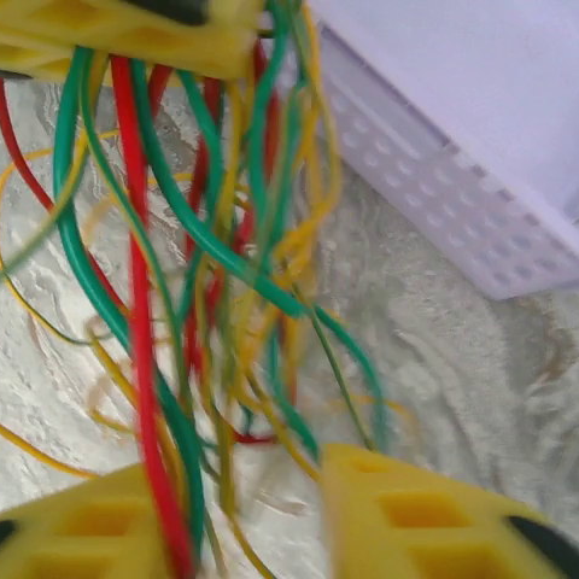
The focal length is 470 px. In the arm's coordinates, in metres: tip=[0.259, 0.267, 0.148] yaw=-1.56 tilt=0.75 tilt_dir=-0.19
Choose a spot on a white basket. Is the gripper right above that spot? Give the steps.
White basket: pixel (487, 115)
Where the gripper would land: (208, 448)
Error right in the image ≈ 0.168 m
Error up in the image ≈ 0.191 m
Image right, in the arm's axes = (cos(yaw), sin(yaw)) = (cos(-1.56), sin(-1.56)) = (0.011, -1.000)
Image up, in the arm's axes = (-sin(yaw), cos(yaw)) = (1.000, 0.011)
Move = error right · image right + error up · image up = 0.168 · (0.011, -1.000) + 0.191 · (1.000, 0.011) = (0.193, -0.166) m
Goal = tip + move = (0.259, 0.267) + (0.193, -0.166) = (0.452, 0.101) m
Distance to move = √(0.193² + (-0.166)²) = 0.255 m
Lined up (within 0.02 m)? 0.255 ≥ 0.02, so no
